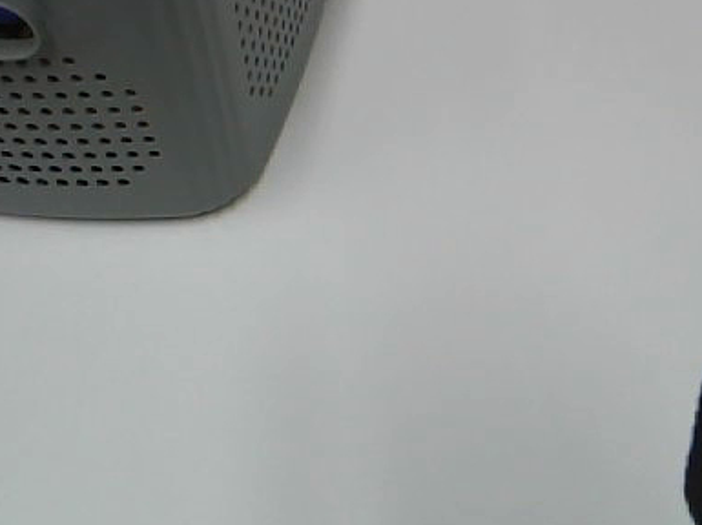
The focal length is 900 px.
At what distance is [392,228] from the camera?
45.4 cm

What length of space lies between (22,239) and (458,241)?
0.225 meters

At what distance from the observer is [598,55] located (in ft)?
1.701

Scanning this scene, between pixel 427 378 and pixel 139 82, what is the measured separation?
179 mm

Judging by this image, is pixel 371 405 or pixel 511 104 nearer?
pixel 371 405

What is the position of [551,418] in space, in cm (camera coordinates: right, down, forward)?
(8.4, 6.5, 38.7)

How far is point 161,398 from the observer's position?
0.406 meters

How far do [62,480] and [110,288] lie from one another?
9.7 cm

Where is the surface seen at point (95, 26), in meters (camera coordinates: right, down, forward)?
(-0.101, -0.094, 0.351)

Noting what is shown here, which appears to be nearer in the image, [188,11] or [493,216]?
[188,11]

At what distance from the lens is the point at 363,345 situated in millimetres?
415

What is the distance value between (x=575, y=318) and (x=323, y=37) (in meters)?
0.241

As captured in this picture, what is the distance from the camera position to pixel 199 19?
36.8cm

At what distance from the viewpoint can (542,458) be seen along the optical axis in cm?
37.7

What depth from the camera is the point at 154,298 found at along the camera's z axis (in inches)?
17.30

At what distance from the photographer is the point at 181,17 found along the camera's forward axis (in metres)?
0.360
